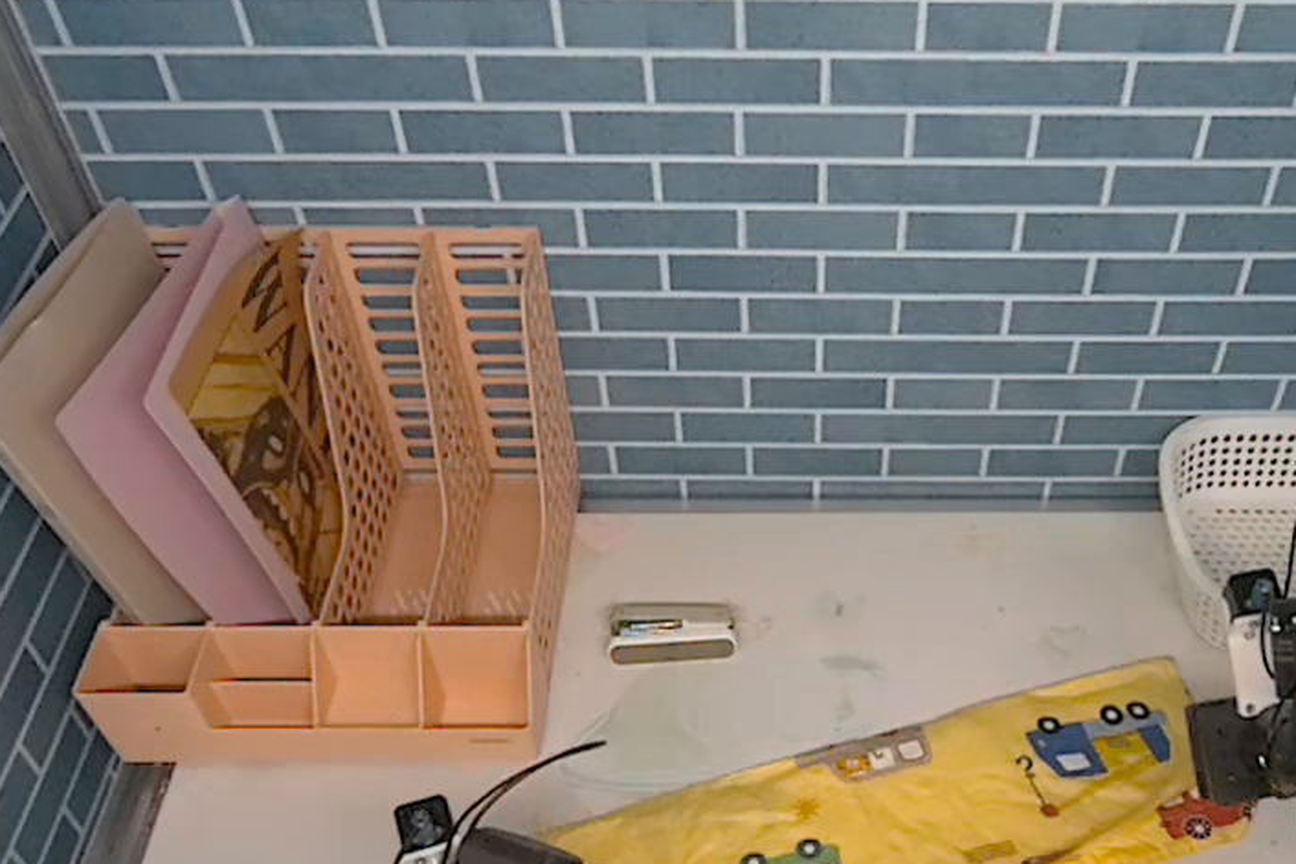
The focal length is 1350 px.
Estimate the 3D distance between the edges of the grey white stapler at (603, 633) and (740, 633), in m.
0.113
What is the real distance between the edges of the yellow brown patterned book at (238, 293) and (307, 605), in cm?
23.7
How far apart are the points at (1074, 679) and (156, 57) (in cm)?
82.1
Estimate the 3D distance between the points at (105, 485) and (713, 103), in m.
0.499
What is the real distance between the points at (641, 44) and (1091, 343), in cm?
43.6
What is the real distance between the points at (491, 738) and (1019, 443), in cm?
53.2
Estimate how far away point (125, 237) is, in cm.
102.1
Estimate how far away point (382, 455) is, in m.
1.176
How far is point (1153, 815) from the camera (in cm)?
101.2
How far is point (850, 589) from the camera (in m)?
1.174
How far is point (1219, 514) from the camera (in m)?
1.236
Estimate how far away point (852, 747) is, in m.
1.051
